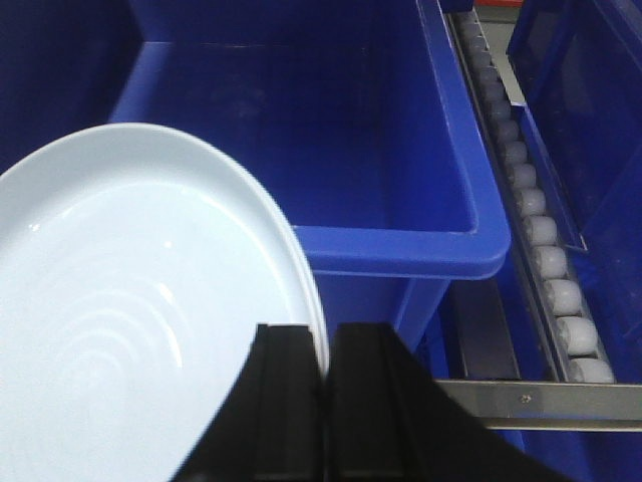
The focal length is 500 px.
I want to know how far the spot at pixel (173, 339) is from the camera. ~146mm.
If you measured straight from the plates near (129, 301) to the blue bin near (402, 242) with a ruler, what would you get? ~124mm.
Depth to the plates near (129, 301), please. ~153mm.
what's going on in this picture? a black gripper is at the edge of a round white plate, with open blue bins and a metal roller track behind it.
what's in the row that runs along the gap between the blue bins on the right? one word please rollers
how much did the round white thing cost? i can't tell its price from the photo.
